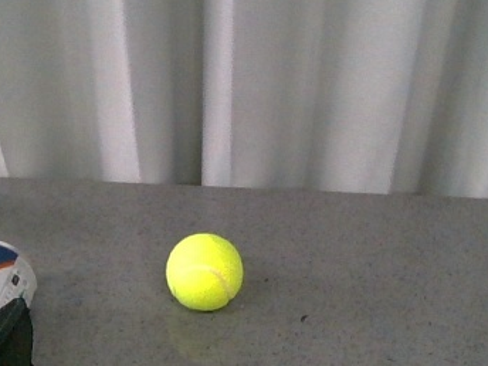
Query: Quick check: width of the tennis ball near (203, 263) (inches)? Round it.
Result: 3 in
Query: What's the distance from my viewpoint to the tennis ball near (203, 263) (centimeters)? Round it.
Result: 48 cm
